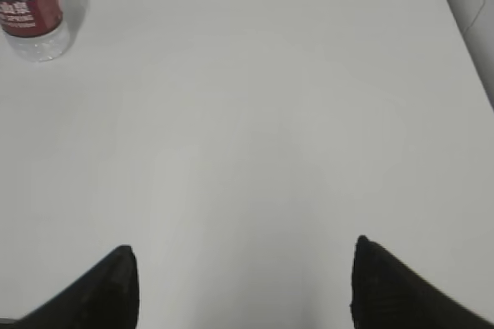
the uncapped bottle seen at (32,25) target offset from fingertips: 8.5 inches left, 1.8 inches up, 14.3 inches forward
